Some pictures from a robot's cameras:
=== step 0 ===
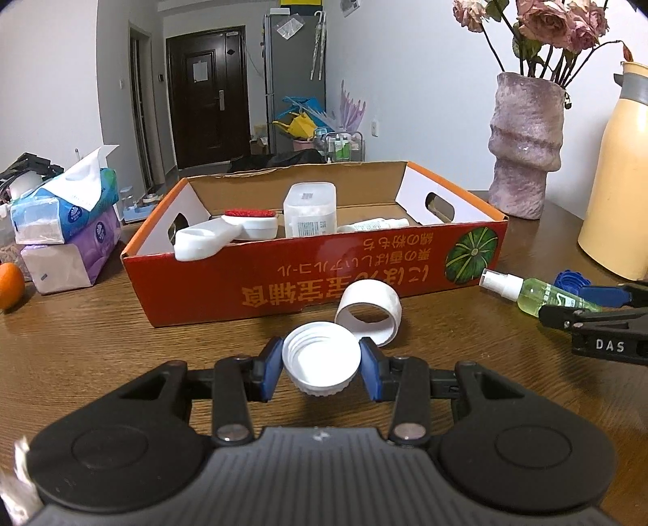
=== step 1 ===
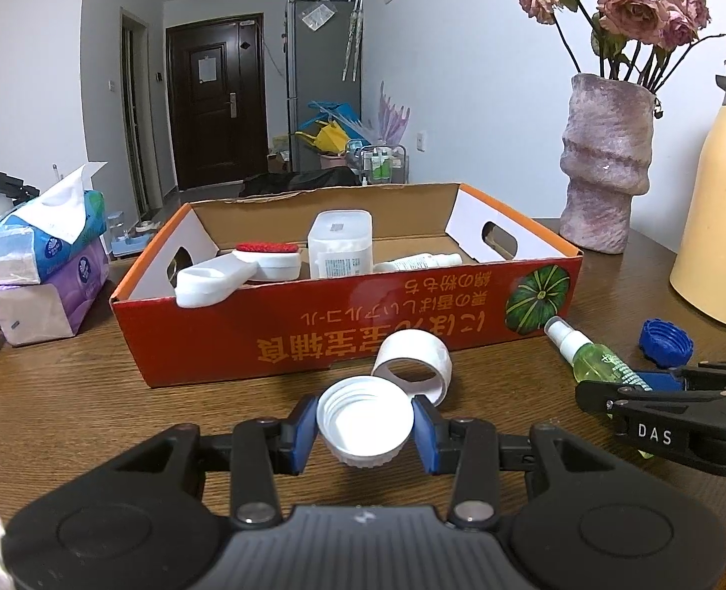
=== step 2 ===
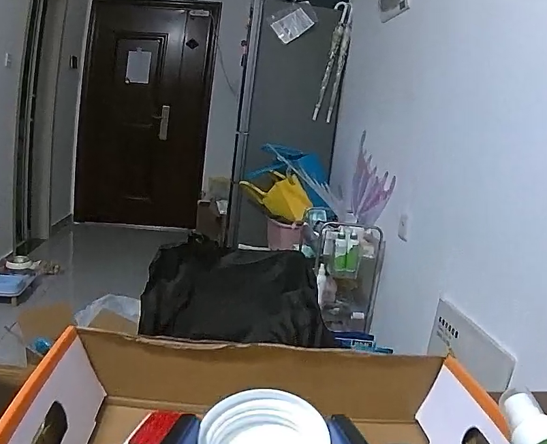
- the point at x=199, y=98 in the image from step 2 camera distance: 4.495m
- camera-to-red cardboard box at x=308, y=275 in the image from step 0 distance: 0.227m
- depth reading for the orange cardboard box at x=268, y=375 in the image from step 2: 0.413m
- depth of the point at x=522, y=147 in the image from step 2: 1.107m
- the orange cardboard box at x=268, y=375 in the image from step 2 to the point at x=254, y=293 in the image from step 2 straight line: 1.026m
